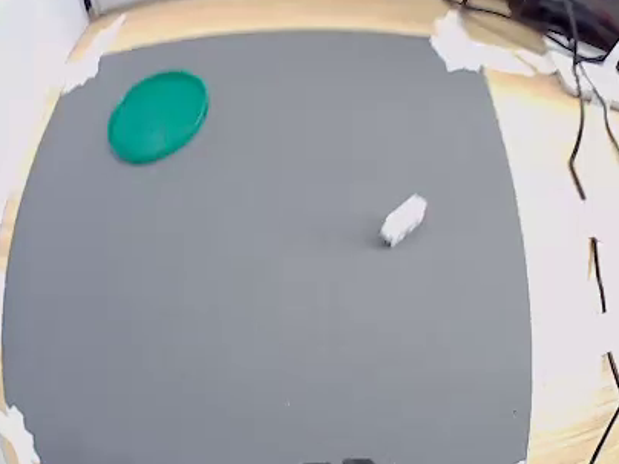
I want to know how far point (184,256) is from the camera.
~10.1 inches
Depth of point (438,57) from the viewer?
~12.6 inches
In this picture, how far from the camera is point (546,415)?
~8.2 inches
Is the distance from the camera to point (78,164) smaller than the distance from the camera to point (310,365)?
no
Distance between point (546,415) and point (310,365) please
~6.1 inches
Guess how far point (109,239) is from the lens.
~10.4 inches
